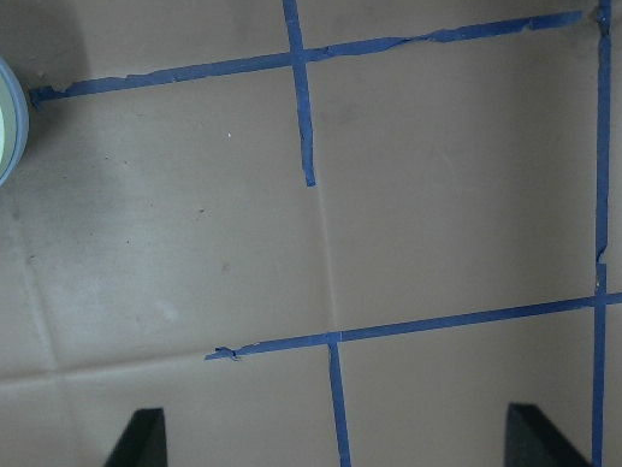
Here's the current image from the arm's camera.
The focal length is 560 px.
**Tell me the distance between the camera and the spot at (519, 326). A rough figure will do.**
501 millimeters.

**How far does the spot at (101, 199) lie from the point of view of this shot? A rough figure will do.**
446 millimeters.

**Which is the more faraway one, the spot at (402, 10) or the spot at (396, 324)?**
The spot at (396, 324).

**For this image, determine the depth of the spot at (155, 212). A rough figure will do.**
452 millimeters.

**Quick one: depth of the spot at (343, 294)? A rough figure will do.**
483 millimeters.

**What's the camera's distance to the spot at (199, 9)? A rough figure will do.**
409 millimeters.

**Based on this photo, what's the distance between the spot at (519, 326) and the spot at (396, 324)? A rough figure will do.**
110 millimeters.

